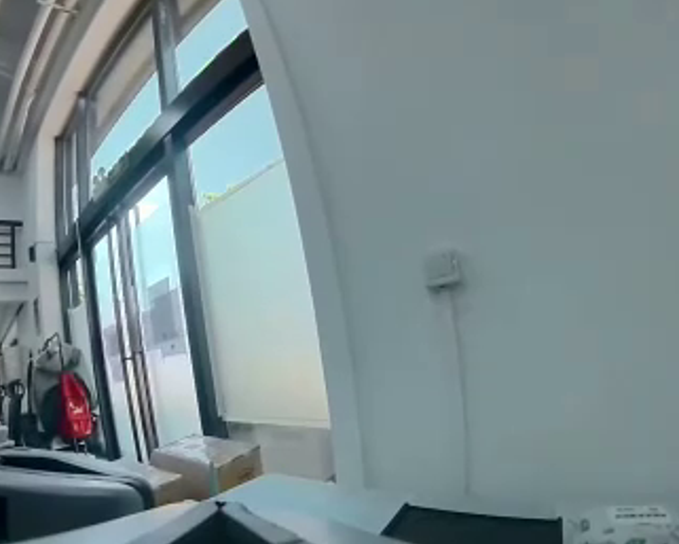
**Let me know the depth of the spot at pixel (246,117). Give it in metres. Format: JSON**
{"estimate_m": 1.75}

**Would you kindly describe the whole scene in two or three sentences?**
This is a bright, high-ceilinged room seen at a tilt, with tall dark-framed glass windows and doors on the left letting in daylight. A large pale wall fills the right side, with a small light-coloured fitting on it and a cable running down from it. Along the bottom are a pale surface with a flat dark item on it, brown boxes near the window, and a bright red item further back on the left.

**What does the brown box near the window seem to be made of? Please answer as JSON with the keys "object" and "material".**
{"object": "brown box near the window", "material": "cardboard"}

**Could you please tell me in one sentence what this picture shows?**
The picture shows a tilted view of a bright indoor space with tall dark-framed windows and doors on the left and a plain pale wall on the right.

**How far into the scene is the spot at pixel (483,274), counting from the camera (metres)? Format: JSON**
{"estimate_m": 0.82}

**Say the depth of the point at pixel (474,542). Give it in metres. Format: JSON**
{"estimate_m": 0.36}

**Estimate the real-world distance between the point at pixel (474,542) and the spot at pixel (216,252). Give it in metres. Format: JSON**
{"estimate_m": 1.73}

